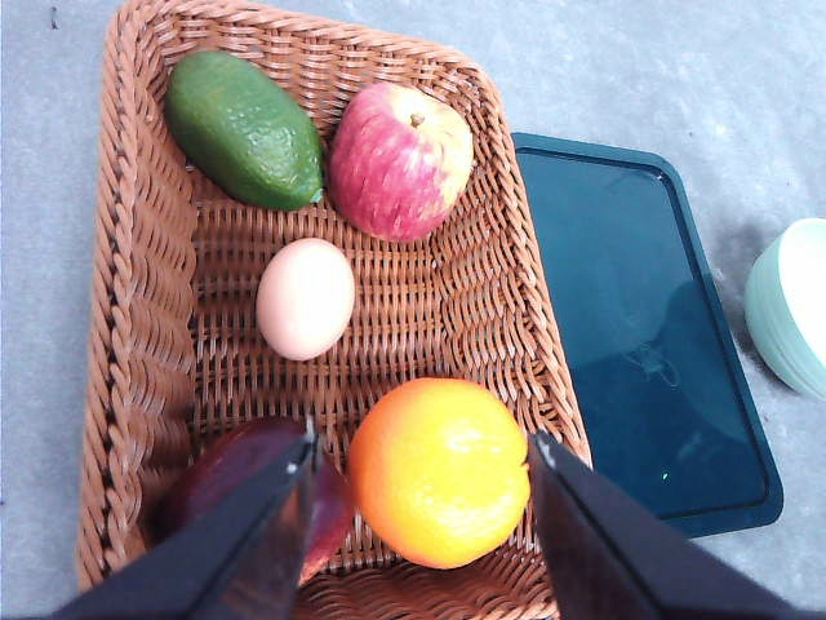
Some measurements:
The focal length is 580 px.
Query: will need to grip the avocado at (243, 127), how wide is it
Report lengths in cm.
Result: 5.5
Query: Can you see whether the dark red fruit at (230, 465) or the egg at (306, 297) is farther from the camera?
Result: egg
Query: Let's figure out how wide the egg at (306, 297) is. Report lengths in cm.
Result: 4.3
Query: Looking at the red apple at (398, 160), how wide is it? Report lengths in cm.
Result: 6.8
